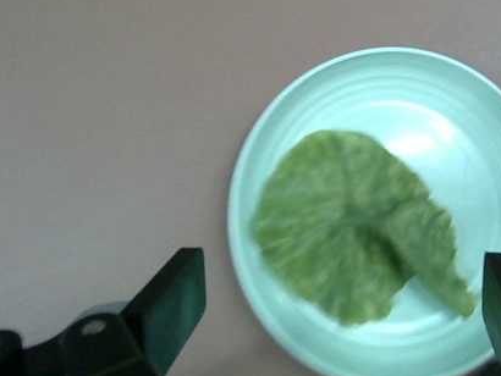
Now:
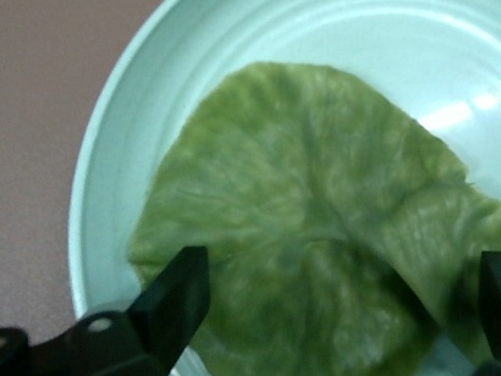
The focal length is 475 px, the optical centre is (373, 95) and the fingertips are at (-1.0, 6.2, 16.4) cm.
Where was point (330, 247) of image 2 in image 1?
[356, 229]
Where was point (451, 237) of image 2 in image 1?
[420, 226]
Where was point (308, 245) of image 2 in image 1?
[344, 228]
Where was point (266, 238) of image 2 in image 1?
[322, 223]
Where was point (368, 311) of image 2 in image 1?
[373, 264]
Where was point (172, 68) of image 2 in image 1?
[274, 130]
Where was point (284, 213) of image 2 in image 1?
[331, 210]
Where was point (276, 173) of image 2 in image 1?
[327, 189]
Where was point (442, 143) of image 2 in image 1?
[417, 177]
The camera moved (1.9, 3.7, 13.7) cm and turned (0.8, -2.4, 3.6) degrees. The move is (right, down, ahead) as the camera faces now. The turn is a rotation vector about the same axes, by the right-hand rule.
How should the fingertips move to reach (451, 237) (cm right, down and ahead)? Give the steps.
Match in image 1: (420, 226)
Lens distortion: small
Without the rotation = (420, 226) rotated by (-0.8, 2.4, -3.6) degrees = (449, 230)
Shift in y = 230 - 237 = -7 px, too small to triangulate
Depth ~ 14.7 cm
Right of the camera = (x - centre x) * depth / focal length = (451 - 373) * 14.7 / 475 = 2.4 cm
Down from the camera = (y - centre y) * depth / focal length = (237 - 95) * 14.7 / 475 = 4.4 cm
Offset = (right, down, depth) - fingertips = (2.4, 4.4, 14.7) - (-1.0, 6.2, 16.4) = (3.4, -1.8, -1.7) cm
Would the fingertips close on that exact spot? no
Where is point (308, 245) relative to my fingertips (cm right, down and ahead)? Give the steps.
Match in image 1: (344, 228)
Lens distortion: small
Without the rotation = (344, 228) rotated by (-0.8, 2.4, -3.6) degrees = (372, 236)
Shift in x = 372 - 308 = 64 px
Pixels from centre = 372 - 373 = -1 px
Depth = (focal length * move right - pixels from centre * move ahead) / shift = (475 * 1.9 - (-1) * 13.7) / 64 = (902.5 - (-13.7)) / 64 = 916.2 / 64 = 14.3 cm
Right of the camera = (x - centre x) * depth / focal length = (308 - 373) * 14.3 / 475 = -2.0 cm
Down from the camera = (y - centre y) * depth / focal length = (245 - 95) * 14.3 / 475 = 4.5 cm
Offset = (right, down, depth) - fingertips = (-2.0, 4.5, 14.3) - (-1.0, 6.2, 16.4) = (-1.0, -1.7, -2.1) cm
Would the fingertips close on that exact spot? no
